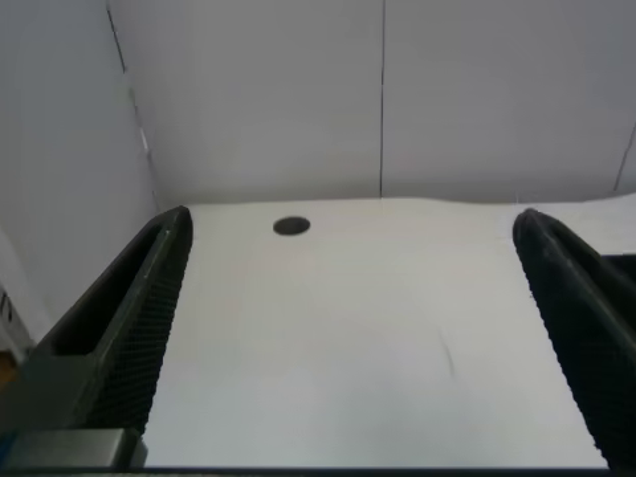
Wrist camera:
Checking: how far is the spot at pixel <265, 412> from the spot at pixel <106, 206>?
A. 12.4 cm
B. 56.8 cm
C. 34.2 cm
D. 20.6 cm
C. 34.2 cm
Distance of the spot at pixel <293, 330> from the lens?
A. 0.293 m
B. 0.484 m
B. 0.484 m
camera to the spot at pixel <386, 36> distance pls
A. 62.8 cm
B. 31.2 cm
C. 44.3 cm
A. 62.8 cm
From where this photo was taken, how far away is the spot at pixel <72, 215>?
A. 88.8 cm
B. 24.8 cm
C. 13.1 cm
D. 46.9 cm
D. 46.9 cm
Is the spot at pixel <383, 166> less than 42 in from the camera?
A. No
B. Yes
B. Yes
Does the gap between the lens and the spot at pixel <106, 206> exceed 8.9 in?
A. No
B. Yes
B. Yes
